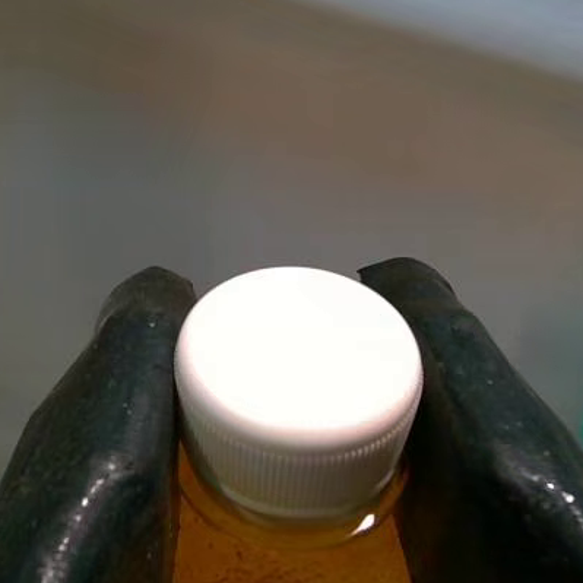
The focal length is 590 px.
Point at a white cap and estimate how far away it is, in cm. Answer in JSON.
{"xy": [300, 363], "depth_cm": 6.3}
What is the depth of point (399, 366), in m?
0.06
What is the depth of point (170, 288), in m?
0.08
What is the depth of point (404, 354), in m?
0.07
